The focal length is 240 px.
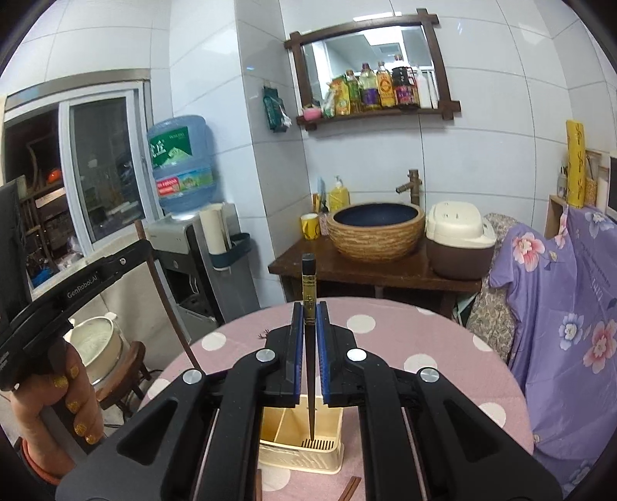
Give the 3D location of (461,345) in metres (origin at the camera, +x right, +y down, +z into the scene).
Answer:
(0.333, 0.211, 0.411)

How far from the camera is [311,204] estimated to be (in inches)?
49.35

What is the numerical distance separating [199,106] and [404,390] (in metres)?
1.168

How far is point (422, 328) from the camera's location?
1.608 feet

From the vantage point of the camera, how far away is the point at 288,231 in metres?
1.079

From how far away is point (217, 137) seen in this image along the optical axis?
874 millimetres

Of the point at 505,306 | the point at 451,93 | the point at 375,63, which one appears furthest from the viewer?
the point at 375,63

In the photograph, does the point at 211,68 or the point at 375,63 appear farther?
the point at 375,63

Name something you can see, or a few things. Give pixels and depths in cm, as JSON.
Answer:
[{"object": "cloth-covered desk", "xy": [386, 328], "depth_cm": 52.3}, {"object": "woven-looking basin", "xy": [376, 235], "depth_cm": 73.3}]

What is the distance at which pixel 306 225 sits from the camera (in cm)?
112.5

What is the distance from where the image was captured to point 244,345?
53.5 centimetres

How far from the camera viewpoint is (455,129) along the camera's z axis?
800mm

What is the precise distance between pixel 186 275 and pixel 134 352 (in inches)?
19.51

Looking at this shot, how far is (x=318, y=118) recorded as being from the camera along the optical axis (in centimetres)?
97.7

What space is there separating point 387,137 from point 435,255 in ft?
2.039

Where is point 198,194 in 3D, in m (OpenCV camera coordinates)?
(-0.434, -0.216, 0.845)

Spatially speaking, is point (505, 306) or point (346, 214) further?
point (346, 214)

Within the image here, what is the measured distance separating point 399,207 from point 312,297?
94.8cm
